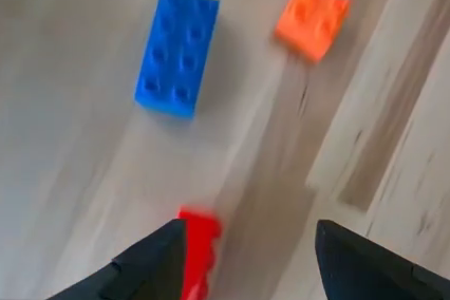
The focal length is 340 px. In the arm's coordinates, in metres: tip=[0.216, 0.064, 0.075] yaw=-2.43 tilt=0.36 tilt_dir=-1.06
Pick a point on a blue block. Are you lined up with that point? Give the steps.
Blue block: pixel (177, 49)
Where the gripper would land: (232, 210)
Error right in the picture ≈ -0.030 m
Error up in the picture ≈ 0.086 m
Picture right, in the arm's axes = (cos(yaw), sin(yaw)) = (cos(-2.43), sin(-2.43)) = (-0.757, -0.653)
Picture up, in the arm's axes = (-sin(yaw), cos(yaw)) = (0.653, -0.757)
Move = error right · picture right + error up · picture up = -0.030 · (-0.757, -0.653) + 0.086 · (0.653, -0.757) = (0.079, -0.046) m
Target = tip + move = (0.216, 0.064) + (0.079, -0.046) = (0.295, 0.018) m
Distance to move = √(0.079² + (-0.046)²) = 0.091 m
Lined up (within 0.02 m)? 0.091 ≥ 0.02, so no
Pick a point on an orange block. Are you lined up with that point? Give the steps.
Orange block: pixel (313, 21)
Where the gripper would land: (232, 210)
Error right in the picture ≈ 0.042 m
Error up in the picture ≈ 0.102 m
Picture right, in the arm's axes = (cos(yaw), sin(yaw)) = (cos(-2.43), sin(-2.43)) = (-0.757, -0.653)
Picture up, in the arm's axes = (-sin(yaw), cos(yaw)) = (0.653, -0.757)
Move = error right · picture right + error up · picture up = 0.042 · (-0.757, -0.653) + 0.102 · (0.653, -0.757) = (0.035, -0.105) m
Target = tip + move = (0.216, 0.064) + (0.035, -0.105) = (0.251, -0.041) m
Distance to move = √(0.035² + (-0.105)²) = 0.111 m
Lined up (within 0.02 m)? 0.111 ≥ 0.02, so no
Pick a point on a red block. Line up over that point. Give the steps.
Red block: pixel (194, 269)
Where the gripper would land: (232, 210)
Error right in the picture ≈ -0.021 m
Error up in the picture ≈ -0.026 m
Picture right, in the arm's axes = (cos(yaw), sin(yaw)) = (cos(-2.43), sin(-2.43)) = (-0.757, -0.653)
Picture up, in the arm's axes = (-sin(yaw), cos(yaw)) = (0.653, -0.757)
Move = error right · picture right + error up · picture up = -0.021 · (-0.757, -0.653) + (-0.026) · (0.653, -0.757) = (-0.001, 0.033) m
Target = tip + move = (0.216, 0.064) + (-0.001, 0.033) = (0.215, 0.097) m
Distance to move = √((-0.001)² + 0.033²) = 0.033 m
Lined up before moving (within 0.02 m)? 0.033 ≥ 0.02, so no
